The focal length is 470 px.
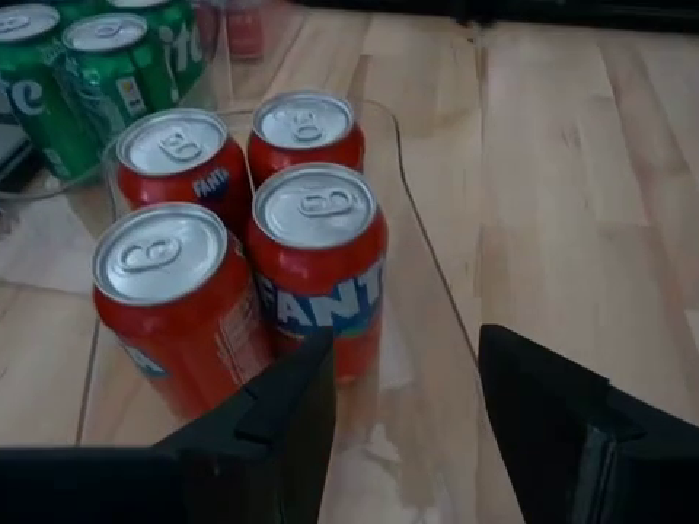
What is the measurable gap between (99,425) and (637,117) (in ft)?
1.742

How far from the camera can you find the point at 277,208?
0.209m

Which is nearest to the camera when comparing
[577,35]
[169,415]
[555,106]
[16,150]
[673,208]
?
[169,415]

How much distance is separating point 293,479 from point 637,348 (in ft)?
0.999

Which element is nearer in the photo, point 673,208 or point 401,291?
point 401,291

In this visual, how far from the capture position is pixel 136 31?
32.0cm

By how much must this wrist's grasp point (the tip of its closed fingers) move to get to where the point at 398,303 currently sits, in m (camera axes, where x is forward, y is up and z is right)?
(0.218, -0.009, 0.021)

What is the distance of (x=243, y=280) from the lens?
0.201 m

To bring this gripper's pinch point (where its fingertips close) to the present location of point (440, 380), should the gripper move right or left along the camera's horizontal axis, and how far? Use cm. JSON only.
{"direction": "right", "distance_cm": 4.4}

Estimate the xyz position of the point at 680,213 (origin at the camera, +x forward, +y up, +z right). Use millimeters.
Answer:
(378, 40, 272)

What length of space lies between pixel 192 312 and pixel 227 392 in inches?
2.15

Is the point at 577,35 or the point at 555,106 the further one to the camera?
the point at 577,35

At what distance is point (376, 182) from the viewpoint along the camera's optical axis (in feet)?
1.335

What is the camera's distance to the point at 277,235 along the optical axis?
0.199 metres

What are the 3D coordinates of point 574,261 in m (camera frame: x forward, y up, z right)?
(0.348, 0.000, 0.168)

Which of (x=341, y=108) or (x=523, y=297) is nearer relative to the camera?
(x=341, y=108)

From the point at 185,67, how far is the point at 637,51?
50.9 cm

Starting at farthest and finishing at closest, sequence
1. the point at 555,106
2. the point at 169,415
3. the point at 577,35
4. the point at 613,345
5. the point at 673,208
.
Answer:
the point at 577,35, the point at 555,106, the point at 673,208, the point at 613,345, the point at 169,415

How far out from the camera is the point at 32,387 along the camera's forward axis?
0.959 feet

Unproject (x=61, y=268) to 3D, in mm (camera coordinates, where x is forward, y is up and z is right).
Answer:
(353, -5, -214)

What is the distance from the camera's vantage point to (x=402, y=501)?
247 millimetres

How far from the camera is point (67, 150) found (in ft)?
1.208

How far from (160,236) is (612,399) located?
17.9cm

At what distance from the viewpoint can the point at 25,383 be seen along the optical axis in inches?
11.60

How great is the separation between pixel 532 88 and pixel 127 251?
1.496 feet

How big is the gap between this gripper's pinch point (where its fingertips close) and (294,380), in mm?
39

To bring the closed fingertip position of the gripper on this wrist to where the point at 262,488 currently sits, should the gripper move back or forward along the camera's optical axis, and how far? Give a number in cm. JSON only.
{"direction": "back", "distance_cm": 5.4}
